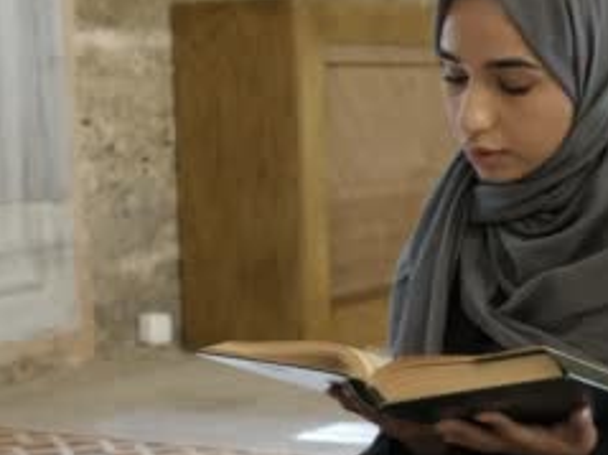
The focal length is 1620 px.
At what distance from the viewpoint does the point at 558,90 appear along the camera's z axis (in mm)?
1439

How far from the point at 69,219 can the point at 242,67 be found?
1.98 feet

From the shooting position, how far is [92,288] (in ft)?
14.0

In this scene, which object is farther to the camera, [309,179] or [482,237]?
[309,179]

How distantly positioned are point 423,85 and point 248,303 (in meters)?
0.88

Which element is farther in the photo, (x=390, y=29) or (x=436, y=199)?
(x=390, y=29)

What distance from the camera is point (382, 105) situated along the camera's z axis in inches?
177

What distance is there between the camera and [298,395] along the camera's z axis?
3.74 meters

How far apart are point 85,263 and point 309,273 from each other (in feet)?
1.90

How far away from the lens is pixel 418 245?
158 cm

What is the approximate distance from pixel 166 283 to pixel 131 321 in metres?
0.16

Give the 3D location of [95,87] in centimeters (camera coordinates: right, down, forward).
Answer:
(-53, -36, 422)

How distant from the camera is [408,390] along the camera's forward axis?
1.22 m

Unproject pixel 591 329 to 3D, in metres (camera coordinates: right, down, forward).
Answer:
(0.25, 0.09, 1.41)

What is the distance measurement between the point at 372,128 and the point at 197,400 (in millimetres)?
1069

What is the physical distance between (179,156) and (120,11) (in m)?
0.43

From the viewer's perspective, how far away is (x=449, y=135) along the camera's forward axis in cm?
482

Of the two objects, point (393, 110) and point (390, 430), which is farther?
point (393, 110)

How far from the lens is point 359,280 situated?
442 cm

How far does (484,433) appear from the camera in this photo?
1.27 meters

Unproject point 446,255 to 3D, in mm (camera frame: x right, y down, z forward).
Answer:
(135, 26, 1525)
